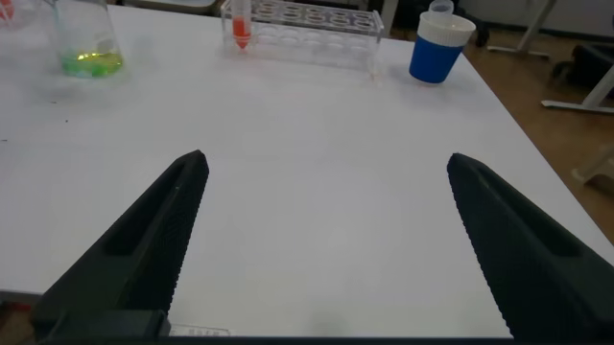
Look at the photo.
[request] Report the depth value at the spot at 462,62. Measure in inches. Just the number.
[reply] 22.5
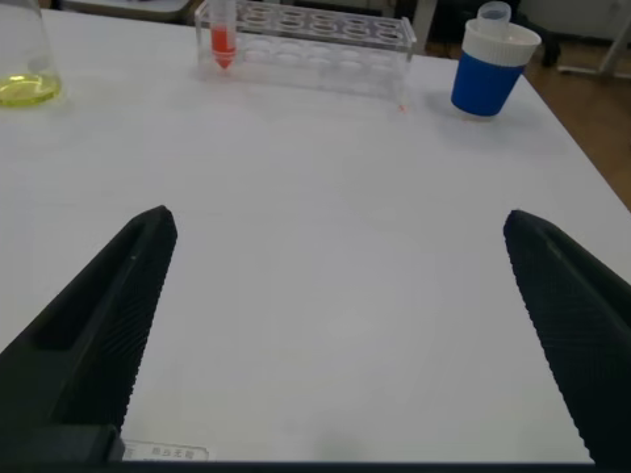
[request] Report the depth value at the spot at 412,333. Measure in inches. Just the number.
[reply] 10.9
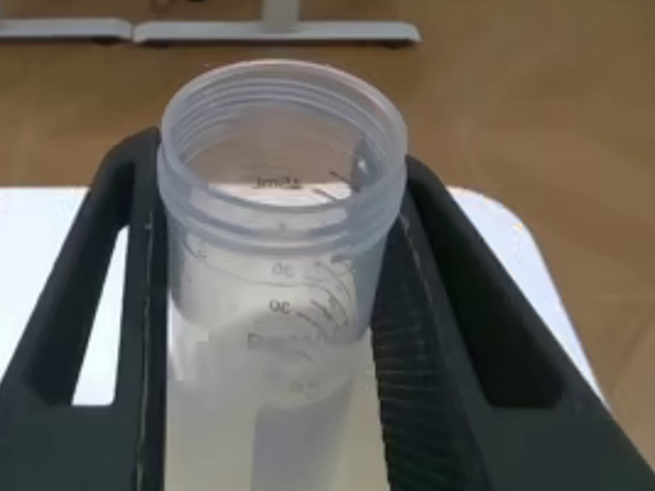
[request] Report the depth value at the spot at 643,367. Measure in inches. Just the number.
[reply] 47.2
